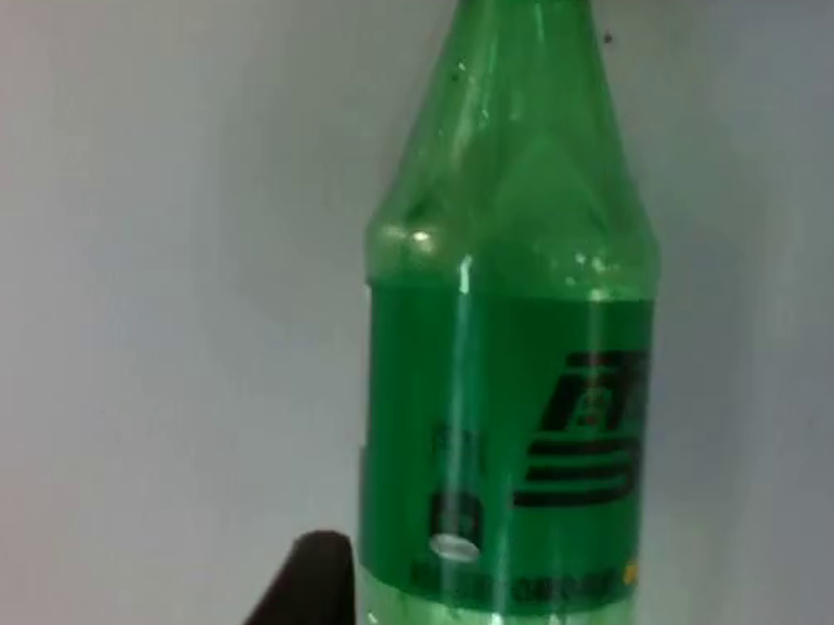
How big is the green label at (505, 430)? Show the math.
Real size ≈ 6.1 cm
Endpoints: (495, 610), (513, 298)
Size in pixels = √((513 - 495)² + (610 - 298)²) = 313 px
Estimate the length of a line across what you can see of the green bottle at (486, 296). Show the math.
Real size ≈ 5.7 cm
Endpoints: (372, 293), (652, 301)
Size in pixels = √((652 - 372)² + (301 - 293)²) = 280 px
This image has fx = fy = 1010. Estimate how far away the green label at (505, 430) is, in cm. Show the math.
Distance from the camera = focal length · real size / size in pixels = 1010 · 6.1 / 313 = 19.7 cm
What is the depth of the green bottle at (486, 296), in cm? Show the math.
Distance from the camera = focal length · real size / size in pixels = 1010 · 5.7 / 280 = 20.6 cm
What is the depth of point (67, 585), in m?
0.266
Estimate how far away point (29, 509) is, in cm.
26.5
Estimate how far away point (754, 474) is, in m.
0.252
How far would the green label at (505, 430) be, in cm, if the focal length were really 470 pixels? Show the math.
Distance from the camera = focal length · real size / size in pixels = 470 · 6.1 / 313 = 9.2 cm
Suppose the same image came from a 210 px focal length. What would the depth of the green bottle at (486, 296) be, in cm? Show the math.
Distance from the camera = focal length · real size / size in pixels = 210 · 5.7 / 280 = 4.3 cm
